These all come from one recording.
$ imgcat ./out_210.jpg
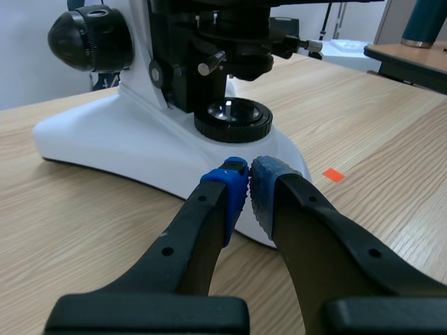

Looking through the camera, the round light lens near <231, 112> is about 22.2cm away.
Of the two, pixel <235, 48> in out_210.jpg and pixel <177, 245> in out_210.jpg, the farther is pixel <235, 48> in out_210.jpg.
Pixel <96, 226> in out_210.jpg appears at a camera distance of 23.2cm.
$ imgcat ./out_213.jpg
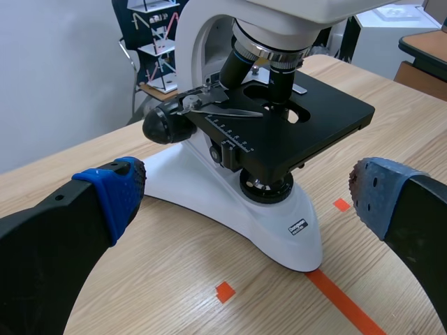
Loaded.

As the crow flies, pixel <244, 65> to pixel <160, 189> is 21.4cm.
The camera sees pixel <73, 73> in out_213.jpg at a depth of 125.0cm.
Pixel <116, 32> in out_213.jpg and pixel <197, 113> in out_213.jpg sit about 132.2cm from each other.
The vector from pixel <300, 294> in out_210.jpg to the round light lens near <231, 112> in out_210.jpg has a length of 15.8cm.
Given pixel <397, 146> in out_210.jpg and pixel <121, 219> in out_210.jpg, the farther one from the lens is pixel <397, 146> in out_210.jpg.
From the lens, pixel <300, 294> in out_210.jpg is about 9.3cm away.
